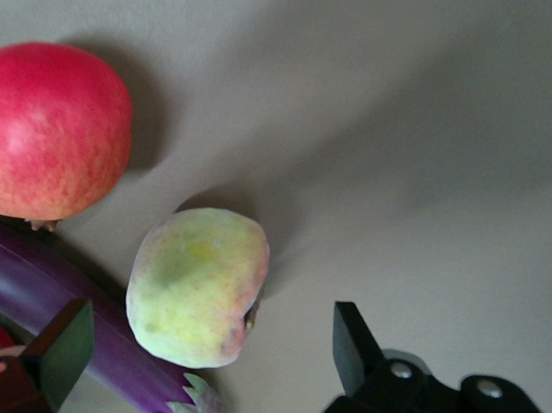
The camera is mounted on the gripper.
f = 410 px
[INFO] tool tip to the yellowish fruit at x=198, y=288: 2 centimeters
